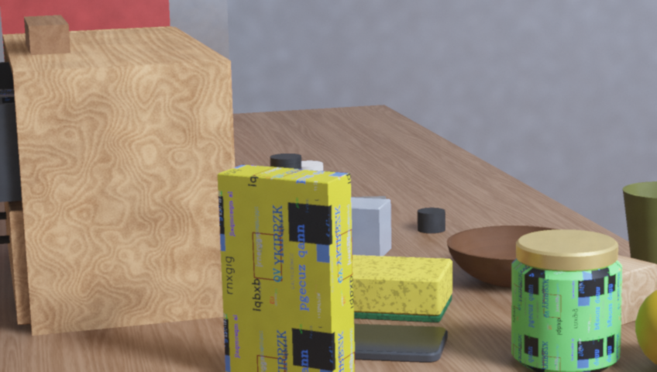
- What's the spatial distance between the jar near 566,301 and the block near 46,35? A rough figure will do.
- 2 ft
- Does the cap near 431,220 appear closer to the camera than the jar near 566,301 in this picture? Answer yes or no.
- no
- How far is the sponge near 401,288 located from the cap near 431,220? A rough figure will do.
- 1 ft
- Pixel 263,224 is how far from the camera? A rough figure will do.
- 4 ft
- Tell me the distance from the viewpoint to the sponge near 401,288. A rough figure will do.
- 4 ft
